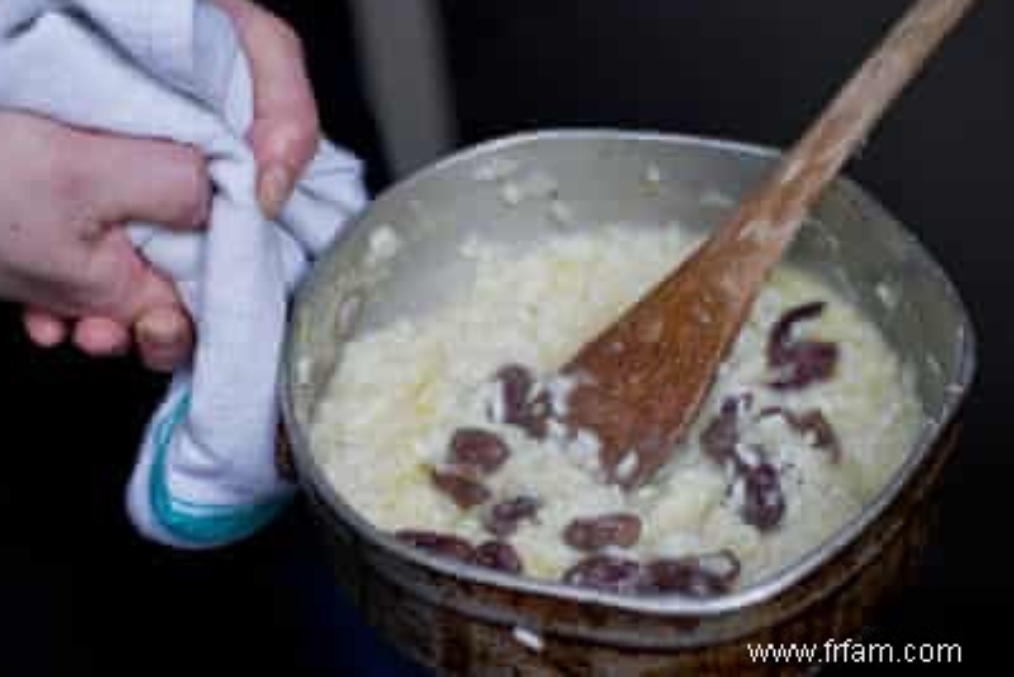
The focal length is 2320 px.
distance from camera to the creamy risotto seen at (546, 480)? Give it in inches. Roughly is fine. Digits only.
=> 25
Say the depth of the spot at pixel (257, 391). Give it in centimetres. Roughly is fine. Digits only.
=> 62
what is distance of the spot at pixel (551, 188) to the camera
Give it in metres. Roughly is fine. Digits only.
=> 0.69
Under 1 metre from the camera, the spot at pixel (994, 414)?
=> yes
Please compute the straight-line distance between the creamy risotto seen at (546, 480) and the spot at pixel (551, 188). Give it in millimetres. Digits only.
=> 105
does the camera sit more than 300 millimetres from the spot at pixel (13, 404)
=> yes
